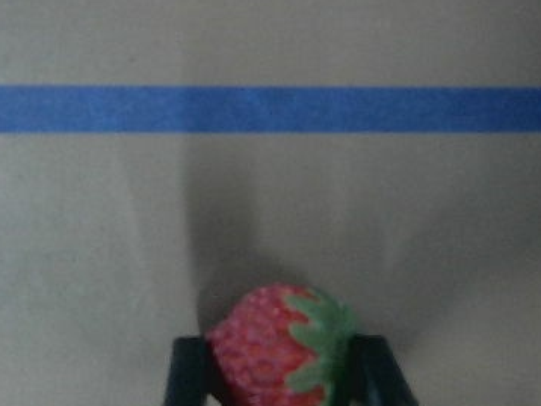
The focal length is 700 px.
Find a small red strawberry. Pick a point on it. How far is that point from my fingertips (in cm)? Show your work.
Where the fingertips would meet: at (278, 381), depth ≈ 16.0 cm
Small red strawberry: at (278, 346), depth ≈ 14.0 cm
Forward = object depth - fingertip depth = 14.0 - 16.0 = -2.0 cm
Right of the fingertips ≈ -0.2 cm
Down from the fingertips ≈ -1.4 cm
Total distance = √(forward² + right² + down²) = √((-2.0)² + (-0.2)² + (-1.4)²) = 2.4 cm
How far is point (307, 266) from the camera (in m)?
0.157
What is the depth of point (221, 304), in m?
0.158
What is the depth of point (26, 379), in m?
0.161
